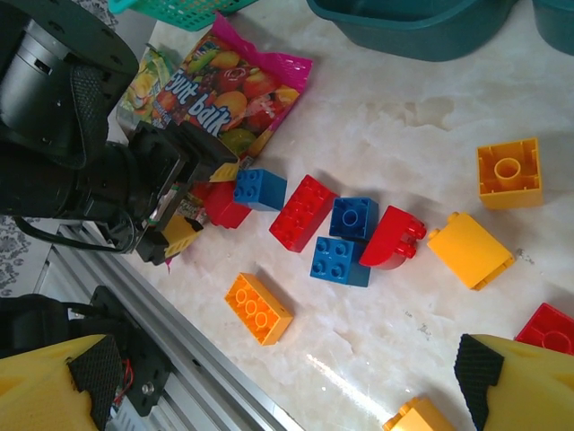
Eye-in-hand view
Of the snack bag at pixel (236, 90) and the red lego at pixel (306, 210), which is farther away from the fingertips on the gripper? snack bag
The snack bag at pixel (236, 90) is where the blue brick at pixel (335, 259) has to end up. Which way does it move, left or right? left
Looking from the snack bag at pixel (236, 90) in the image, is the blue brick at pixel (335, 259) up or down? down
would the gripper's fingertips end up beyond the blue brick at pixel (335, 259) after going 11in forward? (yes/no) Yes
